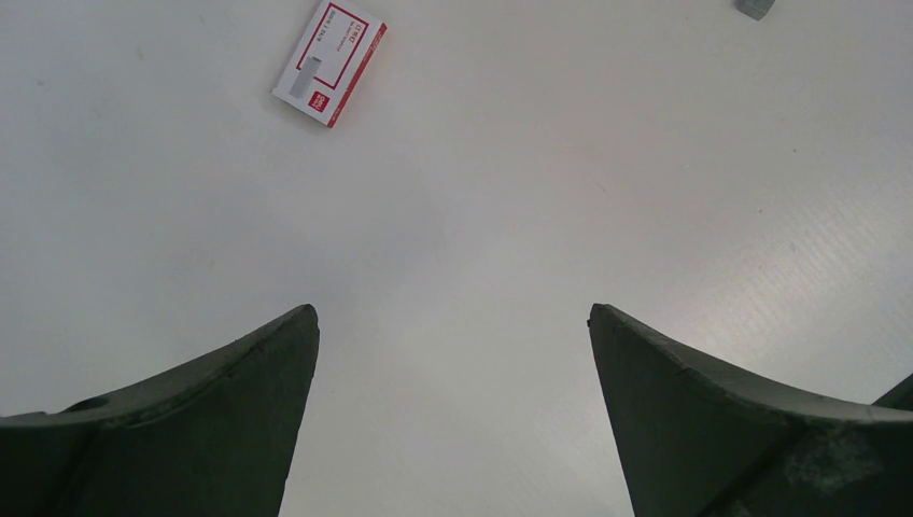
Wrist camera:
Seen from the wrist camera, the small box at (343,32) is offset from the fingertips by 6.4 centimeters to the left.
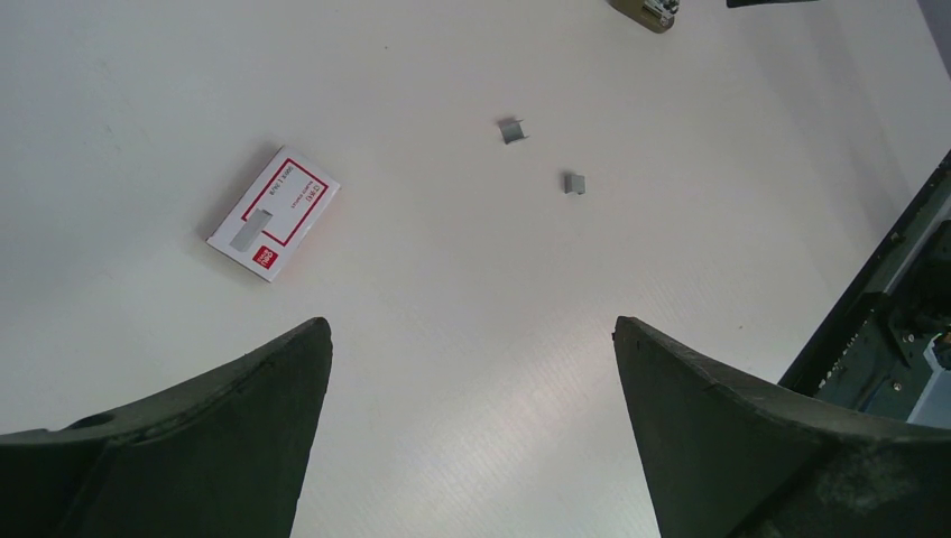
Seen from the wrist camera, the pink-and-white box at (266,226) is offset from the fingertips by 11.3 centimeters to the left.
